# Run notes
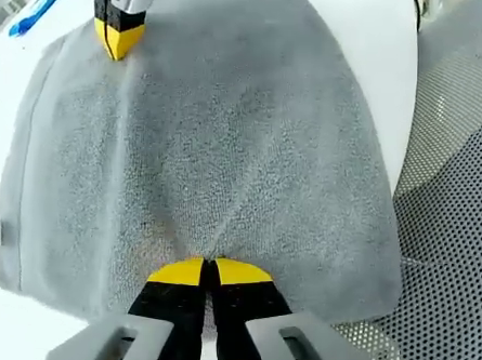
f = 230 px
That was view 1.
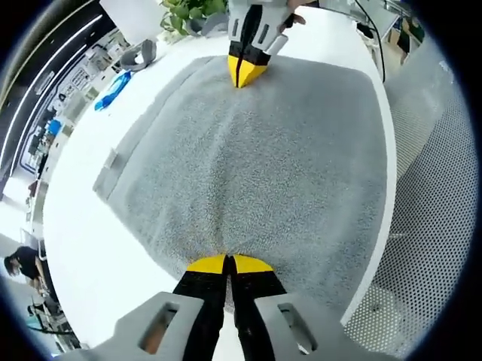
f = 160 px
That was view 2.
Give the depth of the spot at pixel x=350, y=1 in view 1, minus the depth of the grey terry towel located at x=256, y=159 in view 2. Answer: 2.8 cm
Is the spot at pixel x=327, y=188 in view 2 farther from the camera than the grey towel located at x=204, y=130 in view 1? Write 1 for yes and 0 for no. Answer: 0
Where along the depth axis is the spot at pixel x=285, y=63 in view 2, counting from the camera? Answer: 20.1 cm
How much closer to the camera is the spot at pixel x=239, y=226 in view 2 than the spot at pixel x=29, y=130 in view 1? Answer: 3.5 cm
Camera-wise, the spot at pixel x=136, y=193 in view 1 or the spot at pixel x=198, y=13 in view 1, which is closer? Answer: the spot at pixel x=136, y=193 in view 1
